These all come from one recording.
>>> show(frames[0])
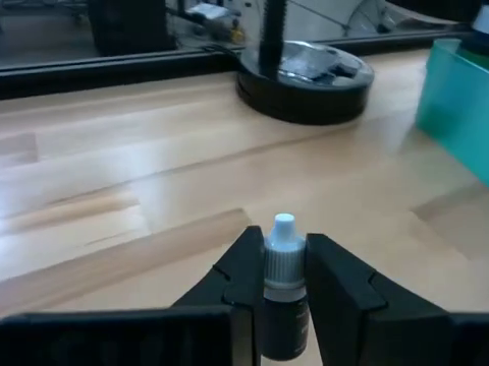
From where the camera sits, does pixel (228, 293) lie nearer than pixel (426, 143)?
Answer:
Yes.
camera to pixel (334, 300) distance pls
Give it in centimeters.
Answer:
7
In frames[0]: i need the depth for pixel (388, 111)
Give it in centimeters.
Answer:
30
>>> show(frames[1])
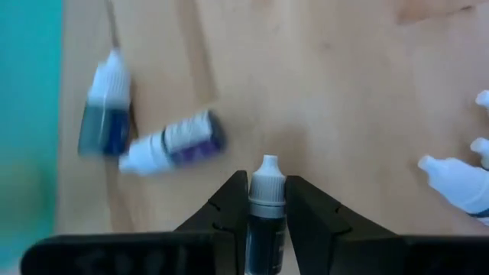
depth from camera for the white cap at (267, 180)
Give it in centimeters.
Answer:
10
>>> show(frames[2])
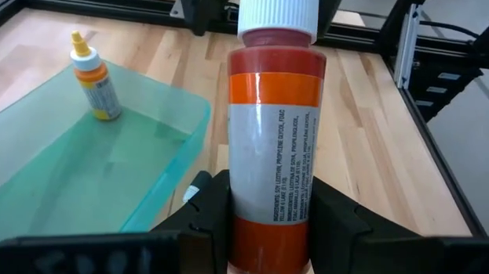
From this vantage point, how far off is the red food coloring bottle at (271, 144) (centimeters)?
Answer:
8
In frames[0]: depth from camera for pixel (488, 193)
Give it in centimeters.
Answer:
22
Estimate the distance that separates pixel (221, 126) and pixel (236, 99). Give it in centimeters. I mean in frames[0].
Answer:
5
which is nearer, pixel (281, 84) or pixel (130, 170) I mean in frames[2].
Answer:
pixel (281, 84)
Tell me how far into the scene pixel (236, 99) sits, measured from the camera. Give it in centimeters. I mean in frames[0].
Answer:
30
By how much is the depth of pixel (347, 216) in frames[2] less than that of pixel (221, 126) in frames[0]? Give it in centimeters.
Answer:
19
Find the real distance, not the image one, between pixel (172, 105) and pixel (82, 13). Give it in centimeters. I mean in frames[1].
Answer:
7
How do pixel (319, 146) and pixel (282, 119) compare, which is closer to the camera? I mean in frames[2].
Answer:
pixel (282, 119)
